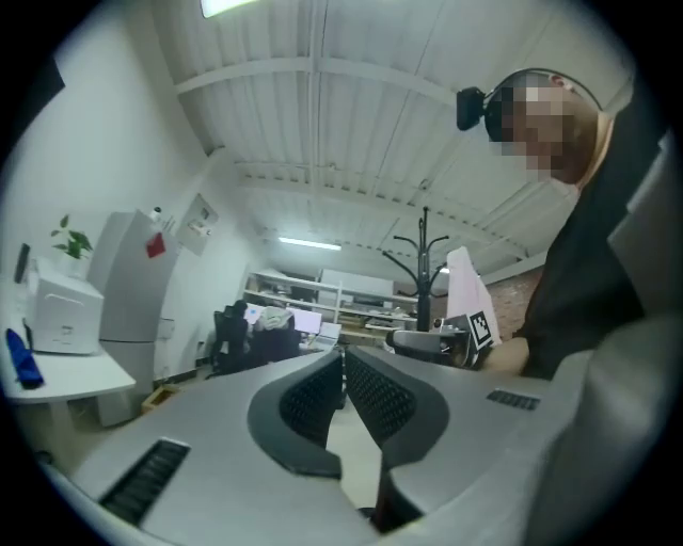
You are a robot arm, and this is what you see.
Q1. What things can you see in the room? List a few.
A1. Fridge, plant, coat stand, shelves, monitors, person

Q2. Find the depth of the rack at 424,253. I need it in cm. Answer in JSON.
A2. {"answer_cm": 67}

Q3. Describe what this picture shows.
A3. A fisheye view past a gripper's jaws shows a room with white walls, with a person on the right wearing head-mounted gear and furniture in the background.

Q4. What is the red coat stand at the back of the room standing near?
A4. The coat stand is black, not red; it's near the shelves.

